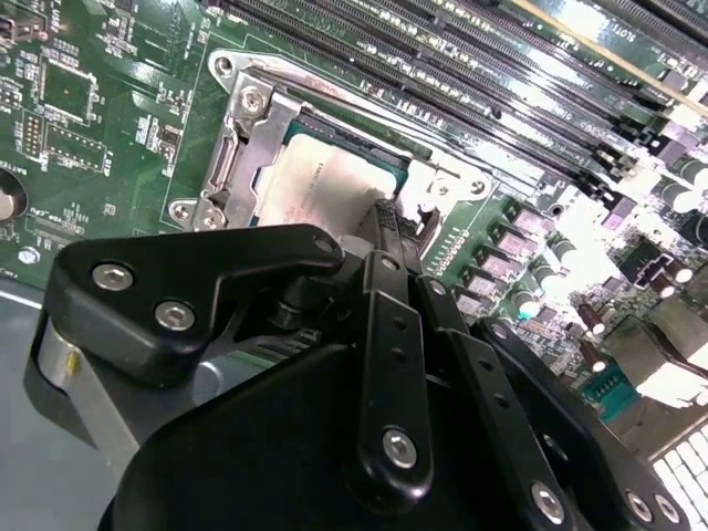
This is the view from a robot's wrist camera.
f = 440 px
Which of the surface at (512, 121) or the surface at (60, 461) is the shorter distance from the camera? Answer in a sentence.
When the surface at (512, 121) and the surface at (60, 461) are compared by distance to the camera, the closer is the surface at (512, 121).
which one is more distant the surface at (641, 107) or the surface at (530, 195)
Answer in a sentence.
Out of the surface at (641, 107) and the surface at (530, 195), the one further from the camera is the surface at (530, 195).
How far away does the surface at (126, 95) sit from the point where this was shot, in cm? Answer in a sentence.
From the viewpoint of this photo, the surface at (126, 95) is 14.3 cm away.
